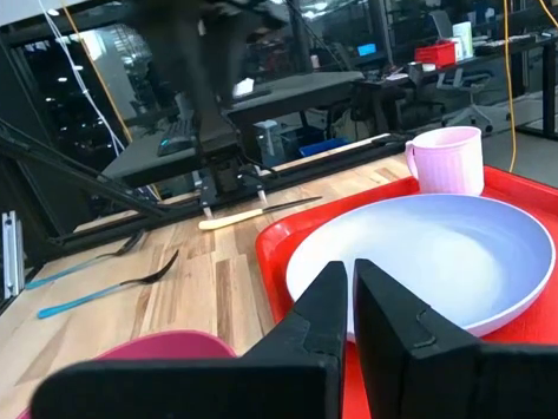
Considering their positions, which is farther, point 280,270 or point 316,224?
point 316,224

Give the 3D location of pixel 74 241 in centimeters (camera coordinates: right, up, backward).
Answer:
(-39.7, -6.2, -78.0)

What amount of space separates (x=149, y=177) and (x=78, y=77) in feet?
10.685

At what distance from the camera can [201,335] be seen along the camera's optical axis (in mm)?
277

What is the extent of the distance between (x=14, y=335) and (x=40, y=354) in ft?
0.293

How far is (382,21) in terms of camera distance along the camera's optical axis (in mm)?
3497

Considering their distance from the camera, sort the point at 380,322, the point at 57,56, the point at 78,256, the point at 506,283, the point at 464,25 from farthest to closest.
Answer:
the point at 57,56 → the point at 464,25 → the point at 78,256 → the point at 506,283 → the point at 380,322

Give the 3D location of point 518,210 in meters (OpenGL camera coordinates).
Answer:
(0.244, -0.001, -0.369)

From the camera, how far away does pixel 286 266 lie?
18.89 inches

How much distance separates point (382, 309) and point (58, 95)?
433.9cm

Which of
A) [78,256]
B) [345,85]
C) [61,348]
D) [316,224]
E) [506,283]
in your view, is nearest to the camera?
[506,283]

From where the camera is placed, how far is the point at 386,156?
79.8 centimetres

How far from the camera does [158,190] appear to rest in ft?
3.516

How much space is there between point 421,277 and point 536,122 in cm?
394.1

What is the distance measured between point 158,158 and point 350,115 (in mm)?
2676

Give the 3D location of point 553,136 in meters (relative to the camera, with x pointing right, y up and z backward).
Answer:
(2.342, 0.625, -3.048)

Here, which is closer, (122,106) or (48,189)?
(48,189)

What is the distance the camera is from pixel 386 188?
576 mm

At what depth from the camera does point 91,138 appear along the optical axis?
12.736 ft

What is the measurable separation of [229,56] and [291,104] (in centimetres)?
83.6

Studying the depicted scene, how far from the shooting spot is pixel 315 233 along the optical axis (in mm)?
459

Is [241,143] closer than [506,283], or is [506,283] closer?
[506,283]

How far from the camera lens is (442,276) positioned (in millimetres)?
365
